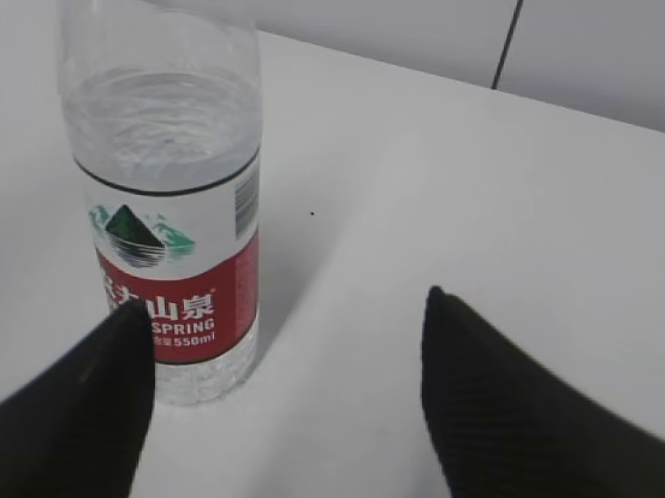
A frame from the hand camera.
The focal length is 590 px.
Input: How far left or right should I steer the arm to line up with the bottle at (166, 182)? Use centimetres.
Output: left 3.5 cm
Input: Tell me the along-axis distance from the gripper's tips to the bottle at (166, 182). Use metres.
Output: 0.065 m
